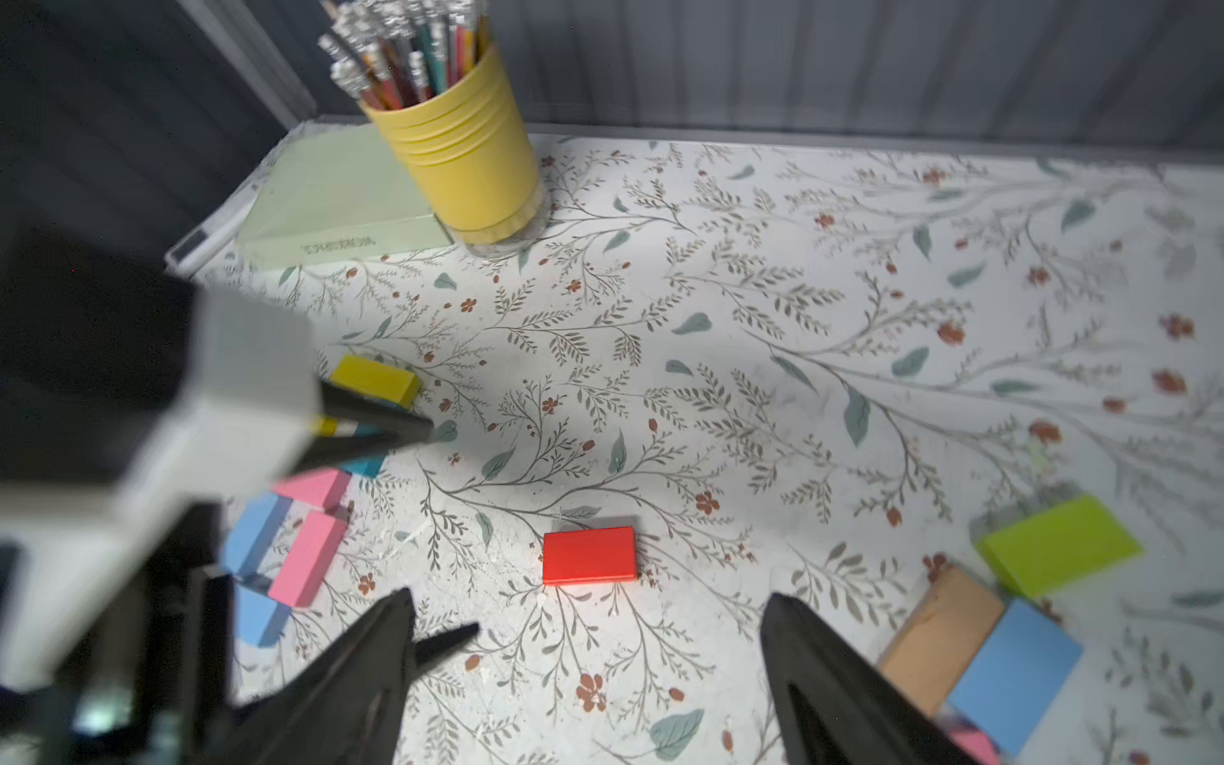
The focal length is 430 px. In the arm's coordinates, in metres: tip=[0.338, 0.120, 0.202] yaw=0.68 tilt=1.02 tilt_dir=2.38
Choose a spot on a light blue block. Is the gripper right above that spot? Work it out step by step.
Light blue block: at (1013, 678)
Where the gripper would land: (664, 641)
Offset right in the picture ≈ 0.164 m
Offset up in the picture ≈ -0.014 m
Picture right, in the arm's axes = (cos(yaw), sin(yaw)) = (cos(0.68), sin(0.68)) = (0.778, 0.629)
Picture up, in the arm's axes = (-sin(yaw), cos(yaw)) = (-0.629, 0.778)
Move = offset right × picture right + offset up × picture up = 0.164 × (0.778, 0.629) + (-0.014) × (-0.629, 0.778) = (0.136, 0.092) m
New position = tip + move = (0.338, 0.120) + (0.136, 0.092) = (0.474, 0.212) m
Length of the move = √(0.136² + 0.092²) = 0.164 m
Lined up (within 0.02 m)? 0.164 ≥ 0.02, so no
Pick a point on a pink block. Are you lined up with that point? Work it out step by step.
Pink block: at (299, 580)
Where the gripper would land: (664, 641)
Offset right in the picture ≈ -0.263 m
Offset up in the picture ≈ 0.036 m
Picture right, in the arm's axes = (cos(yaw), sin(yaw)) = (cos(0.68), sin(0.68)) = (0.778, 0.629)
Picture up, in the arm's axes = (-sin(yaw), cos(yaw)) = (-0.629, 0.778)
Move = offset right × picture right + offset up × picture up = -0.263 × (0.778, 0.629) + 0.036 × (-0.629, 0.778) = (-0.227, -0.137) m
New position = tip + move = (0.338, 0.120) + (-0.227, -0.137) = (0.111, -0.017) m
Length of the move = √((-0.227)² + (-0.137)²) = 0.265 m
Lined up (within 0.02 m)? 0.265 ≥ 0.02, so no
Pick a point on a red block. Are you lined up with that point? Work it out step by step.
Red block: at (593, 556)
Where the gripper would land: (664, 641)
Offset right in the picture ≈ -0.041 m
Offset up in the picture ≈ 0.045 m
Picture right, in the arm's axes = (cos(yaw), sin(yaw)) = (cos(0.68), sin(0.68)) = (0.778, 0.629)
Picture up, in the arm's axes = (-sin(yaw), cos(yaw)) = (-0.629, 0.778)
Move = offset right × picture right + offset up × picture up = -0.041 × (0.778, 0.629) + 0.045 × (-0.629, 0.778) = (-0.060, 0.009) m
New position = tip + move = (0.338, 0.120) + (-0.060, 0.009) = (0.278, 0.129) m
Length of the move = √((-0.060)² + 0.009²) = 0.061 m
Lined up (within 0.02 m)? 0.061 ≥ 0.02, so no
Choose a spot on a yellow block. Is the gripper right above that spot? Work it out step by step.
Yellow block: at (363, 375)
Where the gripper would land: (664, 641)
Offset right in the picture ≈ -0.257 m
Offset up in the picture ≈ 0.196 m
Picture right, in the arm's axes = (cos(yaw), sin(yaw)) = (cos(0.68), sin(0.68)) = (0.778, 0.629)
Picture up, in the arm's axes = (-sin(yaw), cos(yaw)) = (-0.629, 0.778)
Move = offset right × picture right + offset up × picture up = -0.257 × (0.778, 0.629) + 0.196 × (-0.629, 0.778) = (-0.323, -0.009) m
New position = tip + move = (0.338, 0.120) + (-0.323, -0.009) = (0.015, 0.111) m
Length of the move = √((-0.323)² + (-0.009)²) = 0.323 m
Lined up (within 0.02 m)? 0.323 ≥ 0.02, so no
